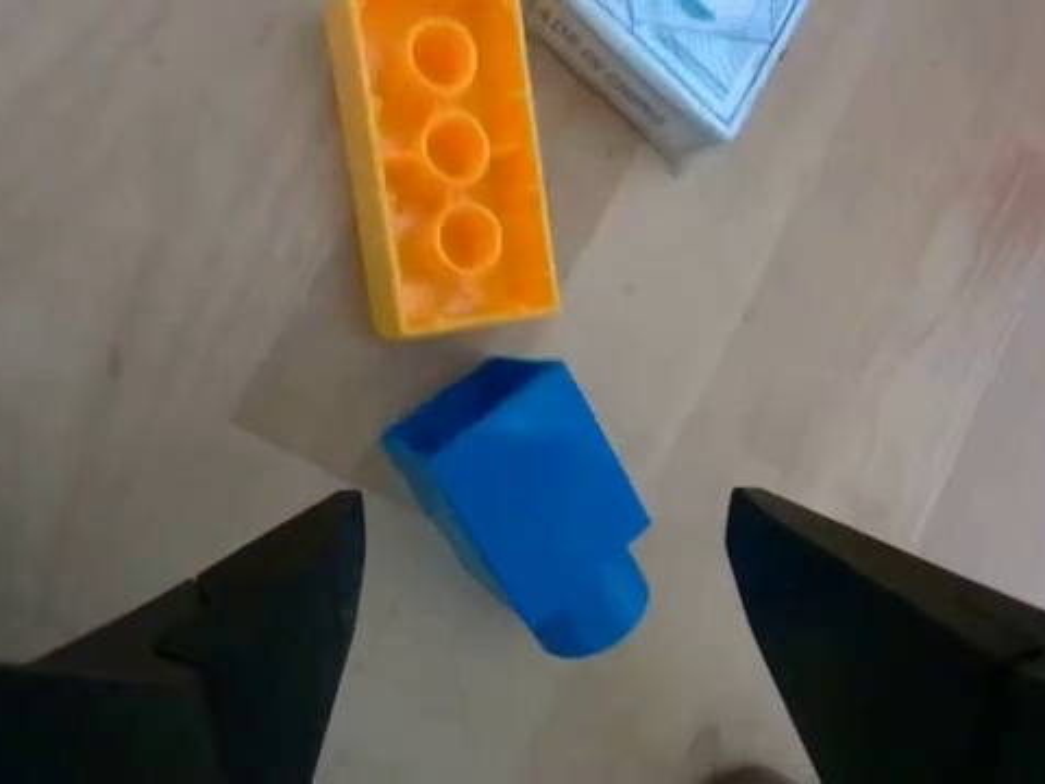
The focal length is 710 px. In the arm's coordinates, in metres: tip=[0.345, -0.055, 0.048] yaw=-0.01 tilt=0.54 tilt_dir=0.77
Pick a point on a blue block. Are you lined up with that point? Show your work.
Blue block: at (525, 506)
Going straight down, the gripper lands at: (501, 504)
Gap right in the image ~ 0.005 m
Gap up in the image ~ -0.001 m
Image right, in the arm's axes = (cos(yaw), sin(yaw)) = (cos(-0.01), sin(-0.01)) = (1.000, -0.010)
Image up, in the arm's axes = (-sin(yaw), cos(yaw)) = (0.010, 1.000)
Move = gap right * image right + gap up * image up = 0.005 * (1.000, -0.010) + (-0.001) * (0.010, 1.000) = (0.005, -0.001) m
Goal = tip + move = (0.345, -0.055) + (0.005, -0.001) = (0.350, -0.056) m
Distance to move = sqrt(0.005**2 + (-0.001)**2) = 0.005 m
Lined up (within 0.02 m)? 0.005 < 0.02, so yes
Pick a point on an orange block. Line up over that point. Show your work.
Orange block: at (438, 162)
Going straight down, the gripper lands at: (501, 504)
Gap right in the image ~ -0.009 m
Gap up in the image ~ 0.061 m
Image right, in the arm's axes = (cos(yaw), sin(yaw)) = (cos(-0.01), sin(-0.01)) = (1.000, -0.010)
Image up, in the arm's axes = (-sin(yaw), cos(yaw)) = (0.010, 1.000)
Move = gap right * image right + gap up * image up = -0.009 * (1.000, -0.010) + 0.061 * (0.010, 1.000) = (-0.008, 0.061) m
Goal = tip + move = (0.345, -0.055) + (-0.008, 0.061) = (0.337, 0.006) m
Distance to move = sqrt((-0.008)**2 + 0.061**2) = 0.062 m
Lined up to begin with (within 0.02 m)? 0.062 >= 0.02, so no
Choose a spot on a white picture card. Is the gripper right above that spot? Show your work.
White picture card: at (680, 53)
Going straight down, the gripper lands at: (501, 504)
Gap right in the image ~ 0.045 m
Gap up in the image ~ 0.091 m
Image right, in the arm's axes = (cos(yaw), sin(yaw)) = (cos(-0.01), sin(-0.01)) = (1.000, -0.010)
Image up, in the arm's axes = (-sin(yaw), cos(yaw)) = (0.010, 1.000)
Move = gap right * image right + gap up * image up = 0.045 * (1.000, -0.010) + 0.091 * (0.010, 1.000) = (0.046, 0.091) m
Goal = tip + move = (0.345, -0.055) + (0.046, 0.091) = (0.391, 0.036) m
Distance to move = sqrt(0.046**2 + 0.091**2) = 0.102 m
Lined up (within 0.02 m)? 0.102 >= 0.02, so no
